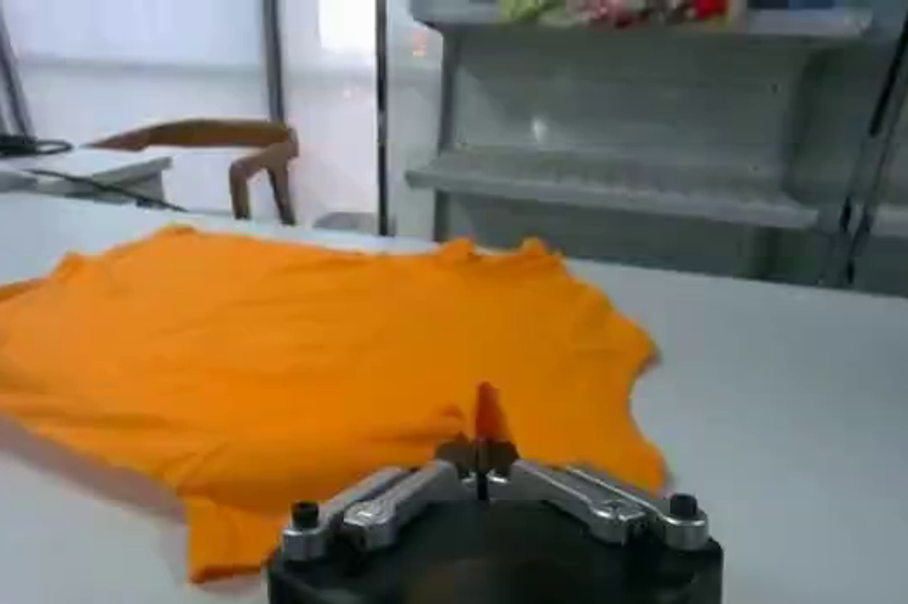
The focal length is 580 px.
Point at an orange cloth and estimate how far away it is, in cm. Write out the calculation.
Location: (249, 367)
Edges: (40, 433), (619, 315)
Size in pixels = sqrt((619 - 40)^2 + (433 - 315)^2) = 591 px
Physical size ≈ 41.6 cm
Depth = focal length * physical size / size in pixels = 580 * 41.6 / 591 = 40.8 cm
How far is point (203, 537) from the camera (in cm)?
25.0
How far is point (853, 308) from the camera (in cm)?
55.1
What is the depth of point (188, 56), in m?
2.07
